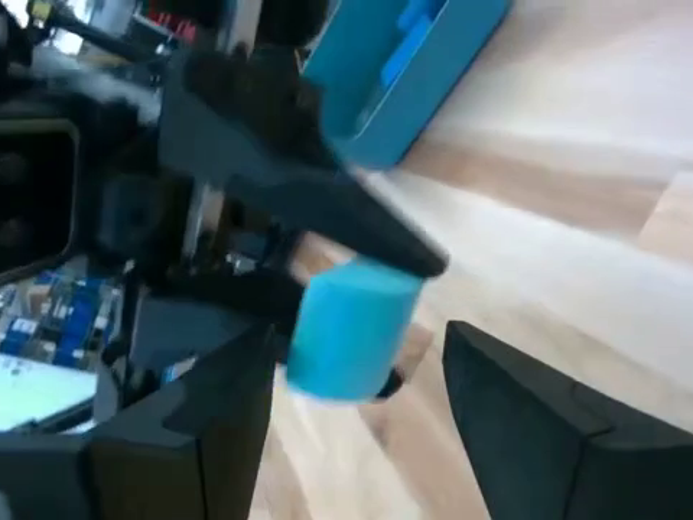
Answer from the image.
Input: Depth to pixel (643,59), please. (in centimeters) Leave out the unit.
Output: 24.3
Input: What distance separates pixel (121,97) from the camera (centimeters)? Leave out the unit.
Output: 14.0
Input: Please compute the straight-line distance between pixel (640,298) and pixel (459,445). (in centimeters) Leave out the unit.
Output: 11.8
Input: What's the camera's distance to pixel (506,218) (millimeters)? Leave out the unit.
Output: 286
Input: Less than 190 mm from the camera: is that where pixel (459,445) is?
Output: Nope
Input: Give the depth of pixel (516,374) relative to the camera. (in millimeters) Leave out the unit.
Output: 79
